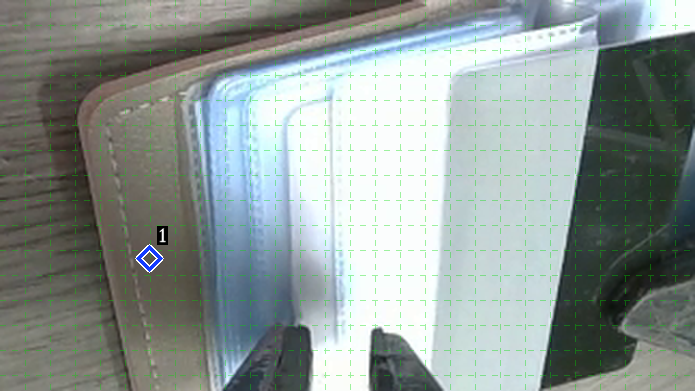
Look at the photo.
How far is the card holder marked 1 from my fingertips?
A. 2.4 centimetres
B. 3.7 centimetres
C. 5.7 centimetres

B. 3.7 centimetres

